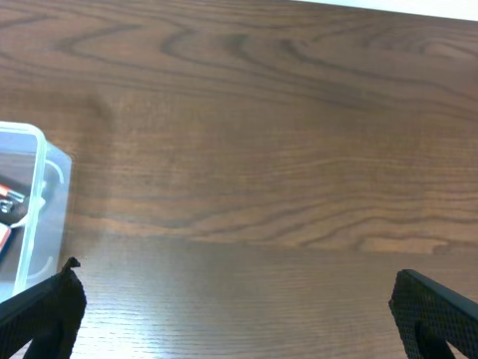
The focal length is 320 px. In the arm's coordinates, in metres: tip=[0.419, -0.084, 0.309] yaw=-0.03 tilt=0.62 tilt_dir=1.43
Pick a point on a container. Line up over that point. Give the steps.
Container: pixel (2, 150)
Spot straight below the gripper: (215, 253)
Error right in the image ≈ -0.272 m
Error up in the image ≈ 0.127 m
Image right, in the arm's axes = (cos(yaw), sin(yaw)) = (cos(-0.03), sin(-0.03)) = (1.000, -0.030)
Image up, in the arm's axes = (-sin(yaw), cos(yaw)) = (0.030, 1.000)
Move = error right × image right + error up × image up = -0.272 × (1.000, -0.030) + 0.127 × (0.030, 1.000) = (-0.268, 0.135) m
New position = tip + move = (0.419, -0.084) + (-0.268, 0.135) = (0.151, 0.051) m
Length of the move = √((-0.268)² + 0.135²) = 0.300 m
Lined up already (within 0.02 m)? 0.300 ≥ 0.02, so no
